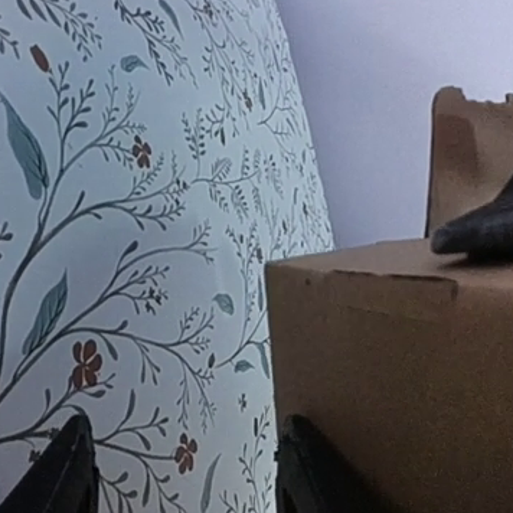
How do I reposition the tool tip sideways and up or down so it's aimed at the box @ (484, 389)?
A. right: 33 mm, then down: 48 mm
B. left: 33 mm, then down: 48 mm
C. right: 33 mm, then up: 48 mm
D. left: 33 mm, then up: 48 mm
C.
